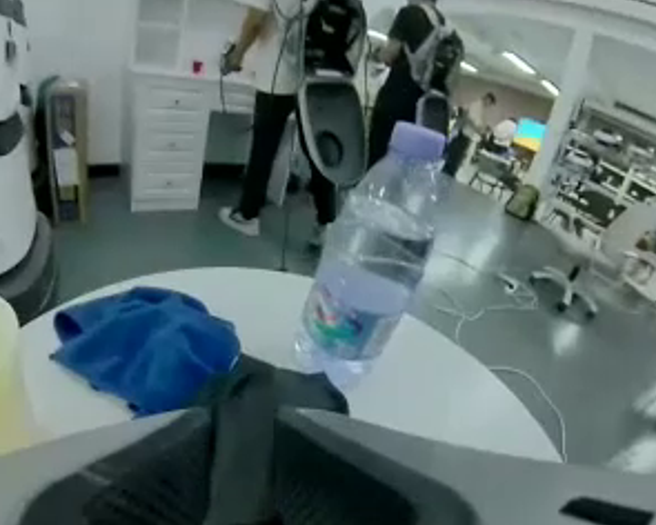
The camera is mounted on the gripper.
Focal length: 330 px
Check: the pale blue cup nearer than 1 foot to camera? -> Not found
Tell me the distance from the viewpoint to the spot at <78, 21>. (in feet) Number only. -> 4
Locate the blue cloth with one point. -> <147, 345>
